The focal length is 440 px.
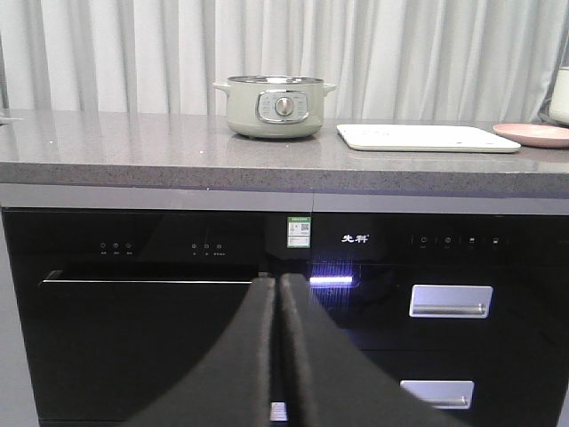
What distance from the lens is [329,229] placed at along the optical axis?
861 millimetres

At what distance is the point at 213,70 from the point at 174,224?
2.282 ft

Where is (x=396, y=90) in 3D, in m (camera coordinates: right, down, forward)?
(0.382, -0.325, 1.388)

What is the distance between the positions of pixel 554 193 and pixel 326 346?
90.8 cm

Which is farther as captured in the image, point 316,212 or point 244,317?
point 316,212

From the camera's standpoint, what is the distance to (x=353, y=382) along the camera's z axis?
2.74 inches

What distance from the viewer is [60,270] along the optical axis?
0.867 m

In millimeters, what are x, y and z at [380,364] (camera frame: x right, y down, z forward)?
(228, 370, 963)

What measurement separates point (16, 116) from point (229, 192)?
809 millimetres

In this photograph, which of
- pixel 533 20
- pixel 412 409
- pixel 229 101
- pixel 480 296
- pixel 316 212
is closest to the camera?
pixel 412 409

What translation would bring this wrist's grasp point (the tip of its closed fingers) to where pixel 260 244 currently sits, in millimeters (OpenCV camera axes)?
(-30, 69, 748)

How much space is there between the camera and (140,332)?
91.3 centimetres

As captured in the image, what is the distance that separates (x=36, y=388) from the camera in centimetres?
95.1

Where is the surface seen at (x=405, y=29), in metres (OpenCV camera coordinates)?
(0.394, -0.494, 1.338)

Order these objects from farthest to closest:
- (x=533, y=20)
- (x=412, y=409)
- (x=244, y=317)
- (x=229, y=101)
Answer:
(x=533, y=20) → (x=229, y=101) → (x=244, y=317) → (x=412, y=409)

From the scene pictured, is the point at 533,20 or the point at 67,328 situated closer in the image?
the point at 67,328

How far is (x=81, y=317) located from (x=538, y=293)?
0.930 metres

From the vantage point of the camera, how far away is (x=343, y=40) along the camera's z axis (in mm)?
1342

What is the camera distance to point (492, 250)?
87.9 centimetres

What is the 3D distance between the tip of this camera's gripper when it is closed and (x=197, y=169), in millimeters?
709

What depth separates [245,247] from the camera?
2.854 feet

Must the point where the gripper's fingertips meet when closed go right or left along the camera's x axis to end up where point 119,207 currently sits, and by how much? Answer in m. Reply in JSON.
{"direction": "left", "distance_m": 0.294}

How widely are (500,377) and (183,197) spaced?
2.601 ft

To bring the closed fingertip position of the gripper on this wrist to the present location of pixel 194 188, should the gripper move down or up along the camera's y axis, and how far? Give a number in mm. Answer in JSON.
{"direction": "up", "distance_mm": 41}

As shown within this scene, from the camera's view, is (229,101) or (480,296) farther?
(229,101)

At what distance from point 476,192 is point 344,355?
0.832 metres

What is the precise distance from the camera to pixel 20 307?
88.8 cm
